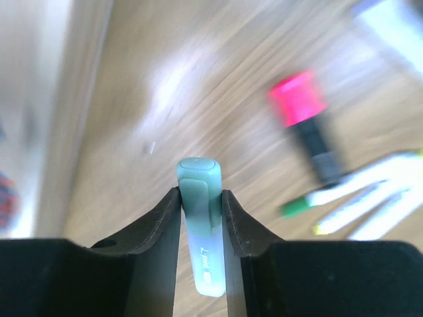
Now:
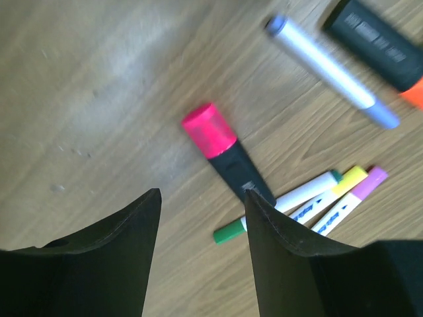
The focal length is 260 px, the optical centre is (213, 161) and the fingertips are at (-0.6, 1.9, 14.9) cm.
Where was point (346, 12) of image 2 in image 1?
out of view
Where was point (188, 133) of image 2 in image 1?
[277, 99]
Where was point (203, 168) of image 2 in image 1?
[281, 139]
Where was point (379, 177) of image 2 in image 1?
out of view
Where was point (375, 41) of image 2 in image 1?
out of view
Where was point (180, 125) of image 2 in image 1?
[270, 92]
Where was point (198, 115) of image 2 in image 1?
[291, 81]
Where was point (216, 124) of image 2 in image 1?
[305, 91]
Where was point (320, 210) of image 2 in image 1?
[385, 191]
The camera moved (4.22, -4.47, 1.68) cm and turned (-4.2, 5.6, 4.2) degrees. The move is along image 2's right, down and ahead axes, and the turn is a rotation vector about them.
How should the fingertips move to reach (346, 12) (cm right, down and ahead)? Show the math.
In image 1: out of view, so can't triangulate
Depth by eye: about 15.1 cm
Right of the camera: about 7.9 cm
Down from the camera: about -8.8 cm
Offset = (right, down, depth) - fingertips = (7.9, -8.8, 15.1) - (-0.6, 1.9, 14.9) = (8.5, -10.7, 0.2) cm
Between the fingers? no
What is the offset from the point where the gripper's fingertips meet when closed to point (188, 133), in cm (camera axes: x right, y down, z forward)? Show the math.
In image 1: (277, 99)
Lens distortion: small
Corrected for the turn = (277, 99) rotated by (4.2, -5.6, -4.2) degrees = (246, 76)
Disparity in x = 246 - 188 = 58 px
Pixels from centre = 246 - 213 = 33 px
Depth = (focal length * move right - pixels from centre * move ahead) / disparity = (260 * 4.22 - 33 * 1.68) / 58 = (1097.2 - 55.44) / 58 = 1041.76 / 58 = 18.0 cm
Right of the camera = (x - centre x) * depth / focal length = (188 - 213) * 18.0 / 260 = -1.7 cm
Down from the camera = (y - centre y) * depth / focal length = (133 - 161) * 18.0 / 260 = -1.9 cm
Offset = (right, down, depth) - fingertips = (-1.7, -1.9, 18.0) - (-0.6, 1.9, 14.9) = (-1.1, -3.8, 3.1) cm
Between the fingers? no
